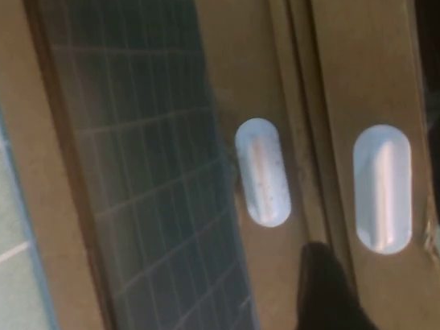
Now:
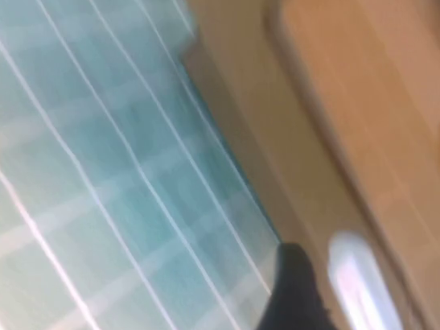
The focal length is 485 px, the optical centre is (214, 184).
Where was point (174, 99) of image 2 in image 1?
out of view
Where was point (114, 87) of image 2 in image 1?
out of view
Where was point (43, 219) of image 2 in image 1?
out of view
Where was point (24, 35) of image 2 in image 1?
out of view
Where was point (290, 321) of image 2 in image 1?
on the gripper
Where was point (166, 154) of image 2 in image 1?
out of view
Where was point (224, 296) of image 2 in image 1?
out of view
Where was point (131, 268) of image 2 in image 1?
out of view
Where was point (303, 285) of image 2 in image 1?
on the gripper
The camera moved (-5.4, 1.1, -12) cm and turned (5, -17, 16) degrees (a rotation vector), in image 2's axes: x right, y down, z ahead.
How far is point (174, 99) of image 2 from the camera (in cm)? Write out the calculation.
Match in image 1: out of view, so can't triangulate
Depth by eye ≈ 36.0 cm
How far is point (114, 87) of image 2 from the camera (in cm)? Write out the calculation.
Match in image 1: out of view, so can't triangulate
Depth by eye ≈ 32.7 cm
